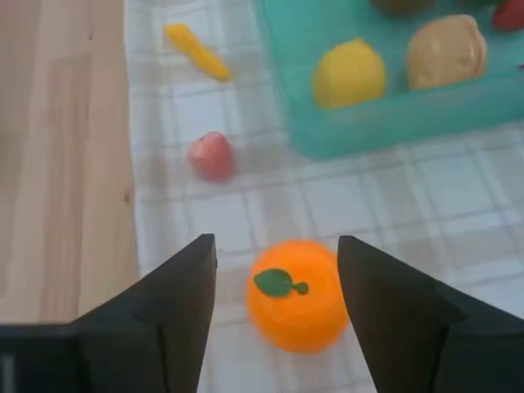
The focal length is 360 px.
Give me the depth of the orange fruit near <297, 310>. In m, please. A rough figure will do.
0.15
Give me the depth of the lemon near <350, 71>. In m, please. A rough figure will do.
0.20
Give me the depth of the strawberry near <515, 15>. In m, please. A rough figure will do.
0.23
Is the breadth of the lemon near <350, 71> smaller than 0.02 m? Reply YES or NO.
NO.
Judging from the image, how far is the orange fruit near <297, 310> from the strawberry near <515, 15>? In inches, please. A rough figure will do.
10
